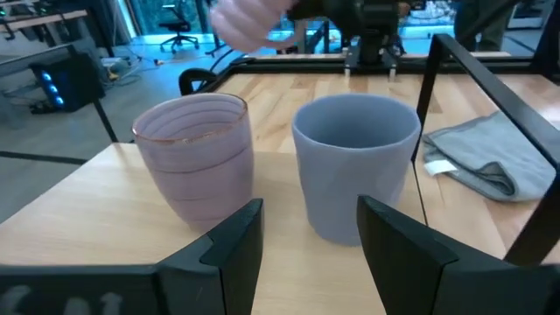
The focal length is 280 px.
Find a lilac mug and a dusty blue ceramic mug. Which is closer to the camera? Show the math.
Lilac mug: pixel (205, 163), depth: about 19.7 cm
Dusty blue ceramic mug: pixel (356, 129), depth: about 24.5 cm
Comparison: 19.7 < 24.5
Closer: lilac mug
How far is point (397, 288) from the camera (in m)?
0.076
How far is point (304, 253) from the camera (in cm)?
23.4
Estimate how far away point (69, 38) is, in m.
3.199
